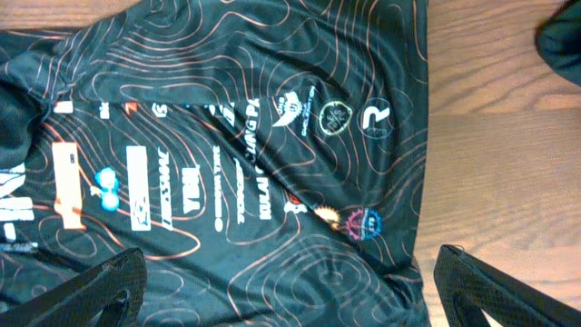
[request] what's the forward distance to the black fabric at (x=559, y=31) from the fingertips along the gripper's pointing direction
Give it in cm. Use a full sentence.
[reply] Along the tool axis, the black fabric at (x=559, y=31) sits beyond the tool tip by 28 cm.
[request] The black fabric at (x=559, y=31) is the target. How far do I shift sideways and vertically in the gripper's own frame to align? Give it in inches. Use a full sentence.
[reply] To line the gripper up with the black fabric at (x=559, y=31) in its own frame, it should move 12 in to the right and 3 in up.
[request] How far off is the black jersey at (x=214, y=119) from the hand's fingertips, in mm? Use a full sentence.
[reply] Distance from the claw tips to the black jersey at (x=214, y=119) is estimated at 254 mm.
